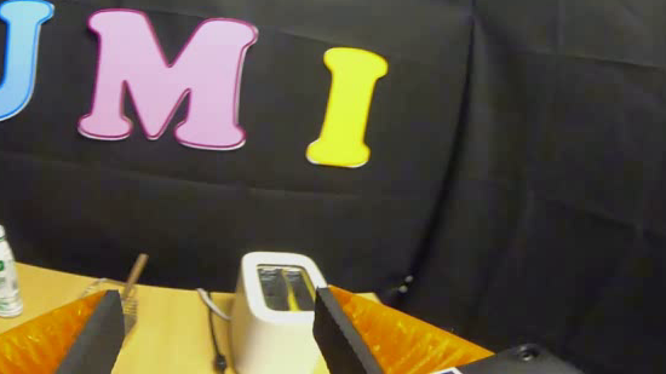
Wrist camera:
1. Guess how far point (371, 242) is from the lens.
111.2 cm.
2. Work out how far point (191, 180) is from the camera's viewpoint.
85.0 cm.
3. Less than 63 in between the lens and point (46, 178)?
Yes.
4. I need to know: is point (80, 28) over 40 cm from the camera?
Yes.
